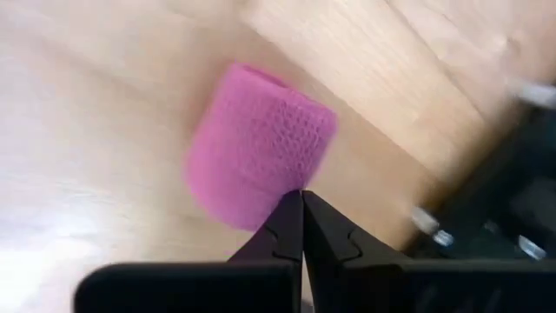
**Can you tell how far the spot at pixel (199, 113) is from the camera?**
128 millimeters.

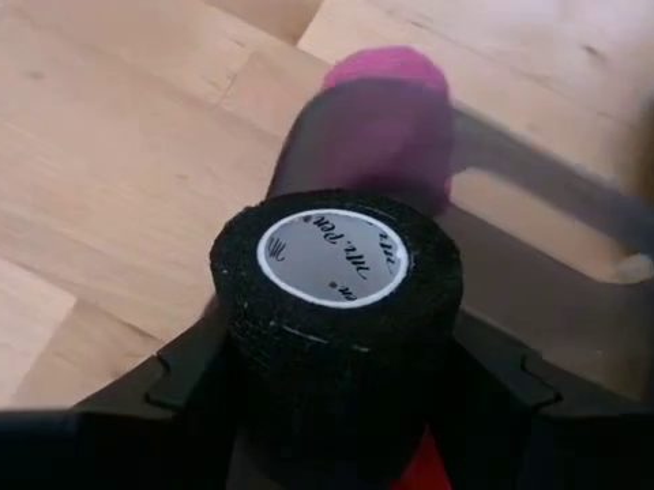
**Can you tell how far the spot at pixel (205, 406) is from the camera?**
66 millimeters.

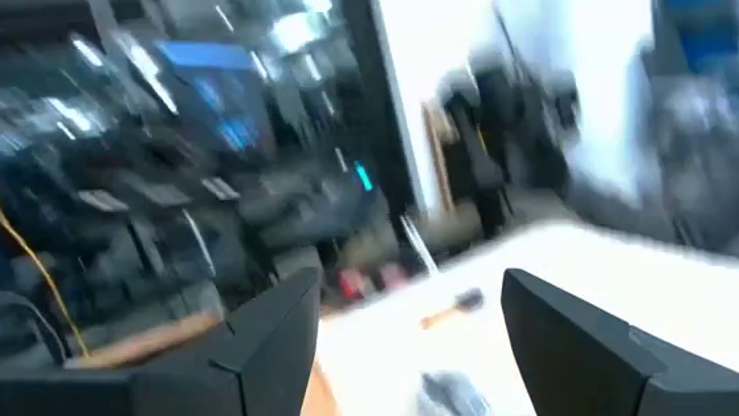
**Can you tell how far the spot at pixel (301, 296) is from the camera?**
86 millimeters.

